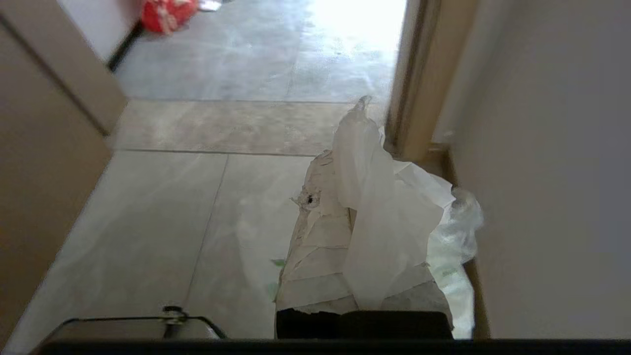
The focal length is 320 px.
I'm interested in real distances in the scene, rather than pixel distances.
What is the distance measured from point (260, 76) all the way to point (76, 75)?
23.31 inches

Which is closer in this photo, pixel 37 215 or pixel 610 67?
pixel 610 67

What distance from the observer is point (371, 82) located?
3.934 feet

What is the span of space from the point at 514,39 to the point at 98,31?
4.713ft

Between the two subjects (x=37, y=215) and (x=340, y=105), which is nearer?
(x=37, y=215)

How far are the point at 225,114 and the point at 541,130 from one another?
95.6 cm

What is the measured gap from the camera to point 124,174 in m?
1.015

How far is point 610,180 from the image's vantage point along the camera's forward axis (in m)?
0.366

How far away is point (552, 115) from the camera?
465 millimetres

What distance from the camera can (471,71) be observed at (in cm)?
70.6

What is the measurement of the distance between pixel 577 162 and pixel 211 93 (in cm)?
113.4

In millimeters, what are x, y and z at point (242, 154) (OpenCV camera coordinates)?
(-238, -83, 1035)

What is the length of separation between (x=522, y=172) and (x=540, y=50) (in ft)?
0.643

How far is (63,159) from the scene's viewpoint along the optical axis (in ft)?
2.890

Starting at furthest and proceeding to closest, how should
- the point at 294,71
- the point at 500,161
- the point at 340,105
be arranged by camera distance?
the point at 294,71, the point at 340,105, the point at 500,161

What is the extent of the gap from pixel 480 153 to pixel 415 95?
0.204 m

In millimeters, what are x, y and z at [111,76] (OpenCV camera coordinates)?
(-723, -366, 1117)

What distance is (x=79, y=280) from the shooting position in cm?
82.8

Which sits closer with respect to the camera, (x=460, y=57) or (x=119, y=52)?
(x=460, y=57)

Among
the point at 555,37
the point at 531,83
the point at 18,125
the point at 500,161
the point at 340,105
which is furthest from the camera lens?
the point at 340,105

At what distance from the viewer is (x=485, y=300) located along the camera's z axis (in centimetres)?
68.2

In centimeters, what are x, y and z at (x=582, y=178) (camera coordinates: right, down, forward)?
(34.2, -0.2, 40.5)

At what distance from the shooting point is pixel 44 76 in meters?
0.828
